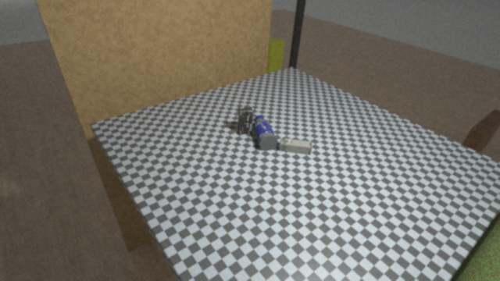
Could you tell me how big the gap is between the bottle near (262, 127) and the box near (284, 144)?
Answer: 0.6 cm.
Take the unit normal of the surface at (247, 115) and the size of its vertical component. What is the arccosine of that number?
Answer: 90°.
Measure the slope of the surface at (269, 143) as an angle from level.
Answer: 90°.
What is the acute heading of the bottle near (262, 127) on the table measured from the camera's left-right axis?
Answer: 79°.
